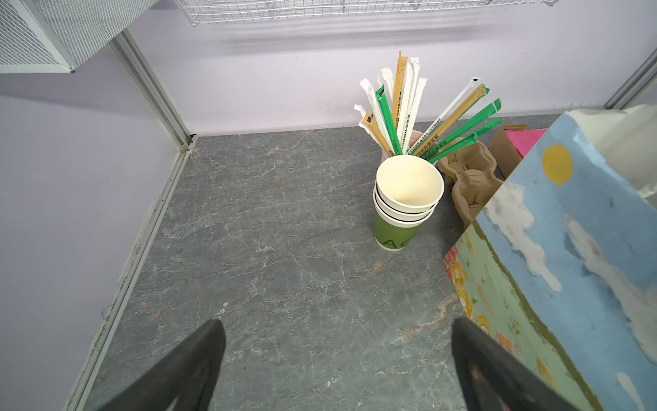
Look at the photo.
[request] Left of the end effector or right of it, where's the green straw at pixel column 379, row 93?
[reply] Right, that's it.
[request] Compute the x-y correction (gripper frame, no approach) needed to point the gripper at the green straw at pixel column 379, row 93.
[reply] Go 0.061 m right and 0.073 m up.
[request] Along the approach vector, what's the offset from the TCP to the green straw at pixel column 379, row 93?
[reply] The green straw at pixel column 379, row 93 is 0.245 m ahead.
